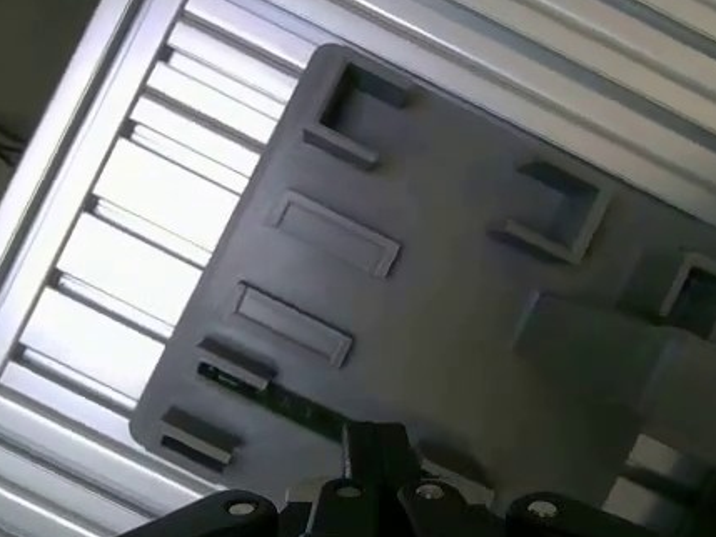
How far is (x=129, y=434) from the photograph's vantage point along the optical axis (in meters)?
0.309

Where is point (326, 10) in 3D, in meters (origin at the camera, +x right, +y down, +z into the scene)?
(-0.015, -0.123, 0.307)

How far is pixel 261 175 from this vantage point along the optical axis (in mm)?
302

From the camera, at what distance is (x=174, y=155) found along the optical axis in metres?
0.308

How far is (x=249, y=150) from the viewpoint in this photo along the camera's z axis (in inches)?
12.08

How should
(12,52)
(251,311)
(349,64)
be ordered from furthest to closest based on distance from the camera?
(12,52)
(251,311)
(349,64)

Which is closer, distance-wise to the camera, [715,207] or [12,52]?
[715,207]

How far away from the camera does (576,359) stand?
23.4 cm

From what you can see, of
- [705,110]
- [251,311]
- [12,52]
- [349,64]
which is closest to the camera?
[349,64]

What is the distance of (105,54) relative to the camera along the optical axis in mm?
301

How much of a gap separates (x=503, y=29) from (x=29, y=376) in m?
0.280

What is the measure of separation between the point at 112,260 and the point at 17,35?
932 millimetres

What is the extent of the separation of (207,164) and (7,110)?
91.5 centimetres

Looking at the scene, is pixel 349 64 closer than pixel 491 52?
Yes

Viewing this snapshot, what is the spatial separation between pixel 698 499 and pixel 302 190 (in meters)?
0.240

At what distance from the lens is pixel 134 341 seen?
0.308 metres

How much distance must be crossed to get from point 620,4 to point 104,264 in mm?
276

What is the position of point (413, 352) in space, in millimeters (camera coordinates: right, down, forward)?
(25, 39, 308)

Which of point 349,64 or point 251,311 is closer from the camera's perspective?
point 349,64

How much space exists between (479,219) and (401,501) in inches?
8.45

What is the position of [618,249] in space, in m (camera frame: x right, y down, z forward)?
(0.122, -0.009, 0.313)

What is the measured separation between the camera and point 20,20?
1030mm

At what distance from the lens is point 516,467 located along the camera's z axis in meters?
0.316
